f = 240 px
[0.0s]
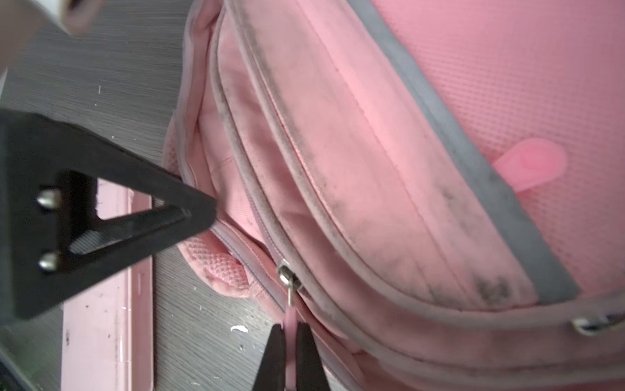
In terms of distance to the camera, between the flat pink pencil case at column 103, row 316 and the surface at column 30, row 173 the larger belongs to the flat pink pencil case at column 103, row 316.
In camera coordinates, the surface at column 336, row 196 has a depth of 0.094 m.
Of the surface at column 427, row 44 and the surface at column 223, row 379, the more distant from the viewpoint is the surface at column 223, row 379.
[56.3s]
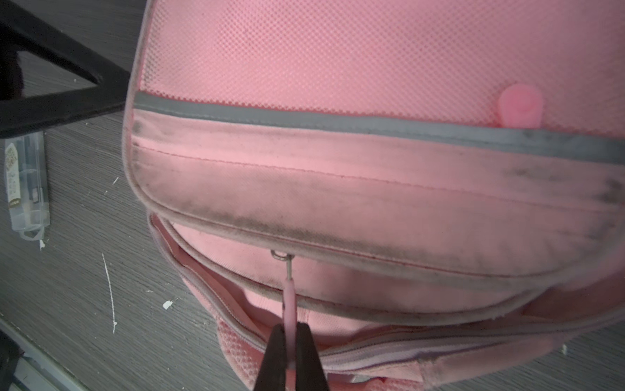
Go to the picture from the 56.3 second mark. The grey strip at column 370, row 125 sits 0.100 m from the camera.
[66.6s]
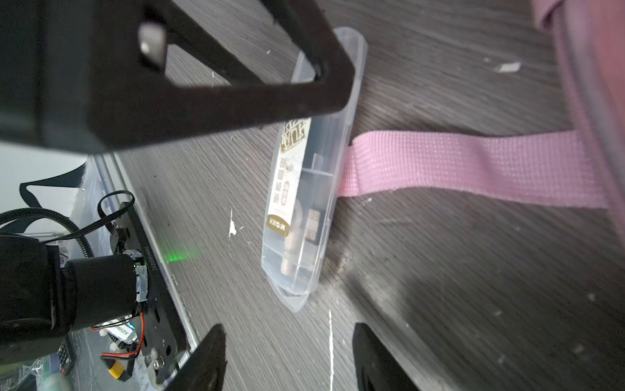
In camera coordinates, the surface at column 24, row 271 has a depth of 0.163 m.
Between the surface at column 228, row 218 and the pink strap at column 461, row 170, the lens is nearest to the pink strap at column 461, row 170.
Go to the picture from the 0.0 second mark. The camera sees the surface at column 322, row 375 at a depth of 0.066 m.
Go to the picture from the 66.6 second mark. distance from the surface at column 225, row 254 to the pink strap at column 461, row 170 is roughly 0.167 m
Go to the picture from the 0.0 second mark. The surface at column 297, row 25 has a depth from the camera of 0.106 m.
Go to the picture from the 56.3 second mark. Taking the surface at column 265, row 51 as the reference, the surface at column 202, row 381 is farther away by 0.097 m.
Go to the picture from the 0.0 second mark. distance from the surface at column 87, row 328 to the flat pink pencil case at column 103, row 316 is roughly 0.023 m
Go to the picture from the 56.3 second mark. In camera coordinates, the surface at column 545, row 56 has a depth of 0.093 m.
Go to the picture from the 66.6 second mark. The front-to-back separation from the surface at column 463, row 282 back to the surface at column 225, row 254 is 0.083 m.
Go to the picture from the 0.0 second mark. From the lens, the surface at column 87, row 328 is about 0.192 m away.
